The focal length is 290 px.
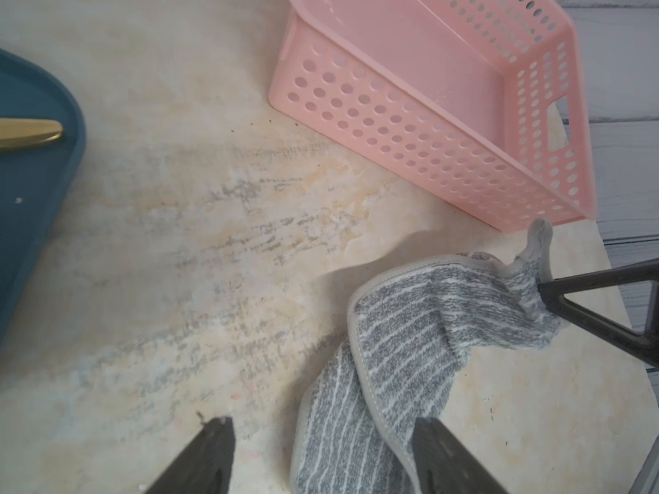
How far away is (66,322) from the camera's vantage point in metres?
0.14

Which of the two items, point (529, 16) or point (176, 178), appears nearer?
point (176, 178)

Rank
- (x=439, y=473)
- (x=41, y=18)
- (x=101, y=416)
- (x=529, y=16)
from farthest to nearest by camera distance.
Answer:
(x=529, y=16)
(x=41, y=18)
(x=101, y=416)
(x=439, y=473)

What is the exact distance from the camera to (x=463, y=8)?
358 mm

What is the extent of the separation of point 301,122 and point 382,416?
0.709 feet

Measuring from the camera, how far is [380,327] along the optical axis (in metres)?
0.21

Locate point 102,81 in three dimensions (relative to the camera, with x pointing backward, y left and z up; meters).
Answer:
(-0.174, 0.141, 0.096)

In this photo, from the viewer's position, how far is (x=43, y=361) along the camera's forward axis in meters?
0.13

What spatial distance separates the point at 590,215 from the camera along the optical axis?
284 mm

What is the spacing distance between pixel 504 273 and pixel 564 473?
280 mm

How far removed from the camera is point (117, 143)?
0.560ft

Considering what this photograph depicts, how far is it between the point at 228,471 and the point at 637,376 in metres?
0.66

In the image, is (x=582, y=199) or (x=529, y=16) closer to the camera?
(x=582, y=199)

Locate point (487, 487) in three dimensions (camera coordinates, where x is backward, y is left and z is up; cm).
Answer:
(-6.2, -3.4, -4.9)

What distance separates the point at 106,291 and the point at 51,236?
0.04 metres

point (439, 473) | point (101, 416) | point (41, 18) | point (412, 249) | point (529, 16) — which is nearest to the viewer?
point (439, 473)

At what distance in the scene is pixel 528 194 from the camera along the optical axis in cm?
26.9

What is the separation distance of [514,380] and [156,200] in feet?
1.24

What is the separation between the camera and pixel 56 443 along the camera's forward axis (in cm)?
12.9

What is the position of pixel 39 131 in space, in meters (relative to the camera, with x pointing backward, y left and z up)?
(-0.145, 0.153, 0.057)

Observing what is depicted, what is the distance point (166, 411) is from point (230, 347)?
0.153 feet

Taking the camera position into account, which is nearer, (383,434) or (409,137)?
(383,434)

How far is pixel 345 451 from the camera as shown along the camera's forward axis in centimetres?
19.1
